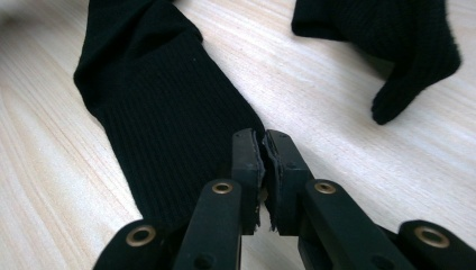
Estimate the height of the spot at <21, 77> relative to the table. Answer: 0 mm
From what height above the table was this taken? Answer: 115 mm
